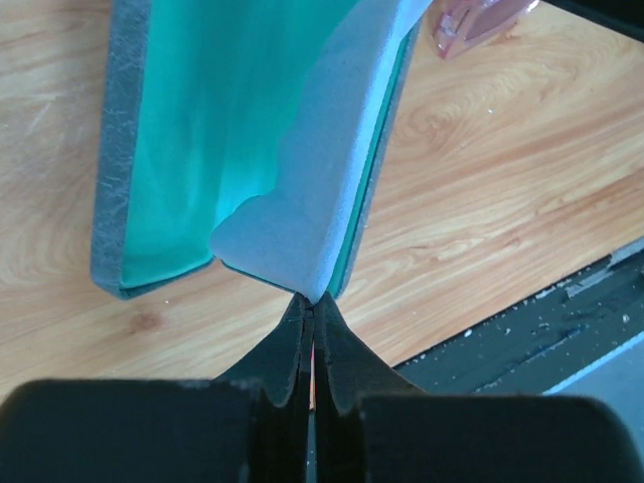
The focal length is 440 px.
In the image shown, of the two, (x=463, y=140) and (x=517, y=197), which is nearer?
(x=463, y=140)

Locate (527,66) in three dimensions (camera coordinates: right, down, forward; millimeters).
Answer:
(128, -109, 272)

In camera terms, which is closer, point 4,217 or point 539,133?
point 4,217

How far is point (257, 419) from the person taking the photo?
33 mm

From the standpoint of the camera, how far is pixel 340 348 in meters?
0.09

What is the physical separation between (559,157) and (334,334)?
283 millimetres

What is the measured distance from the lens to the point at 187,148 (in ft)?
0.62

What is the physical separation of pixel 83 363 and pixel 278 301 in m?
0.11

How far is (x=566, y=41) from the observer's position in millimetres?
277

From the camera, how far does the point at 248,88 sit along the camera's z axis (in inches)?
7.72

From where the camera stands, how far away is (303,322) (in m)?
0.11

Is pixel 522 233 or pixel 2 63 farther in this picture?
pixel 522 233

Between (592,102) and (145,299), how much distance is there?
0.32 meters

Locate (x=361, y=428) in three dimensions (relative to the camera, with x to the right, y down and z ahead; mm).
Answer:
(3, 16, 37)

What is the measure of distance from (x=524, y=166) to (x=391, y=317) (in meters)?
0.14

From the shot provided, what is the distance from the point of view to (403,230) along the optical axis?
278mm

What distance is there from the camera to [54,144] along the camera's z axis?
0.18m

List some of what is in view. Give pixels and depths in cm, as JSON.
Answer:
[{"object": "cloth", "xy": [326, 201], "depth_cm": 13.0}]
